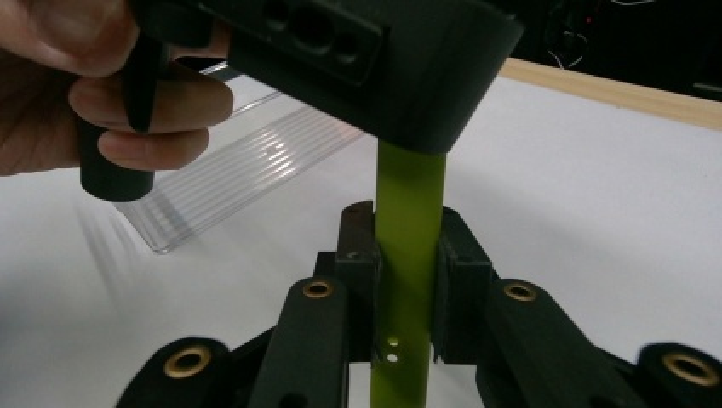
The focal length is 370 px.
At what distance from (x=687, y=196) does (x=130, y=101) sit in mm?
311

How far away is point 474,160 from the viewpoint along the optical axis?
0.976 ft

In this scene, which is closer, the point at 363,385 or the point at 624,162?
the point at 363,385

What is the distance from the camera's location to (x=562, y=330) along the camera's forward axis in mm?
59

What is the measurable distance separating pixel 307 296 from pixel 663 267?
225 millimetres

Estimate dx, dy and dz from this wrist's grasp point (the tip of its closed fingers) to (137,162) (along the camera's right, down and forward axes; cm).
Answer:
(-9.7, -2.3, 3.3)

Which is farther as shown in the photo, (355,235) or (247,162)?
(247,162)

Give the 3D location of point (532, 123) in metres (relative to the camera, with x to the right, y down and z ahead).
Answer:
(0.151, -0.071, 0.325)

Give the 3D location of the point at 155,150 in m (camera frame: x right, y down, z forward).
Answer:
(-0.081, -0.021, 0.145)

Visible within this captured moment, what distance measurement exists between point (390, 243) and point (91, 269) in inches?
10.60

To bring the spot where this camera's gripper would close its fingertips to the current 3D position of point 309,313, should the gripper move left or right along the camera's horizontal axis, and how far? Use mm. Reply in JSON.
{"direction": "left", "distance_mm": 18}

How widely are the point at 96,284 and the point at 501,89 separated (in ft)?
1.271

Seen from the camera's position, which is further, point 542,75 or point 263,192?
point 542,75

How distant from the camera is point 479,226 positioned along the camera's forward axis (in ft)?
0.803

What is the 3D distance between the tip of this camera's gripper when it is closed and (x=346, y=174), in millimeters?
196

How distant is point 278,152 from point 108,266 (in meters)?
0.161

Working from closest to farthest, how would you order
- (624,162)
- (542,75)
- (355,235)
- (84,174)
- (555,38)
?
(355,235) → (84,174) → (624,162) → (542,75) → (555,38)

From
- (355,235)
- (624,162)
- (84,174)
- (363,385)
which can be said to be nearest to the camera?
(355,235)

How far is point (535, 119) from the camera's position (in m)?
0.329

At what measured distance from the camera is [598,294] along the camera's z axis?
0.649ft

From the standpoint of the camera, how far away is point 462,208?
25.9cm

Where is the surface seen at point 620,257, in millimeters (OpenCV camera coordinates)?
(150, 31, 213)

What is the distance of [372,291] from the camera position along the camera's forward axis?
0.247 feet

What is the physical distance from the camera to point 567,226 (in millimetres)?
235

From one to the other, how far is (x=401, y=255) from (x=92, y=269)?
0.270 meters

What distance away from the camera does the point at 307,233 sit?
0.853 feet

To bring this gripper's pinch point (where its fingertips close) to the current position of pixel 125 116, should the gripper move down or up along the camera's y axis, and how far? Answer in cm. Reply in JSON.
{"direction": "up", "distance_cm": 3.8}
